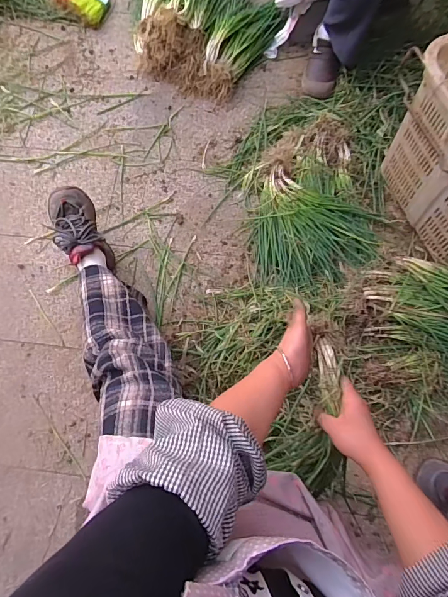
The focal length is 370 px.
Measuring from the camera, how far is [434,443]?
34.07 inches

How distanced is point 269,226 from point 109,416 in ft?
2.146

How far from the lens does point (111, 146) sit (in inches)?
45.69

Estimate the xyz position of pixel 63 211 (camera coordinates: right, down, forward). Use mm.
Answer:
(-383, -207, 879)

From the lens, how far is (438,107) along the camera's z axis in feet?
2.393

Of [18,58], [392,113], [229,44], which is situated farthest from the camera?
[18,58]

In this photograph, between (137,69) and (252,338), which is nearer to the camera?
(252,338)

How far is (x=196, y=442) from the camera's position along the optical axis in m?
0.330

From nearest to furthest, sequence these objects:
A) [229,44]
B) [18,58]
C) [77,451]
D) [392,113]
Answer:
[77,451] → [392,113] → [229,44] → [18,58]

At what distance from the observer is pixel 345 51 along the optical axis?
99.7 centimetres

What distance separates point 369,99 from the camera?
1070 millimetres

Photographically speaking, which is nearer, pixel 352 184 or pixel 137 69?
pixel 352 184

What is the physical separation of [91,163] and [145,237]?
1.039 ft

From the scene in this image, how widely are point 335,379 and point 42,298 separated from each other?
84.0 centimetres

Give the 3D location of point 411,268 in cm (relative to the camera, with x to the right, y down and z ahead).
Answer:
(45.9, -7.2, 91.2)

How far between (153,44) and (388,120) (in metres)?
0.725

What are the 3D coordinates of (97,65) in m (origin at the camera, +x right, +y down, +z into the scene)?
(-0.429, -0.792, 1.259)

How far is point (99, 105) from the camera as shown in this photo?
3.976 feet

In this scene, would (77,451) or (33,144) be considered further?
(33,144)

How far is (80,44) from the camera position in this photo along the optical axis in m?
1.283

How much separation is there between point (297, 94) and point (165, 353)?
91.9cm

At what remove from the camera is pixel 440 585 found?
0.352 metres

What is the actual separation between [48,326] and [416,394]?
0.963 metres
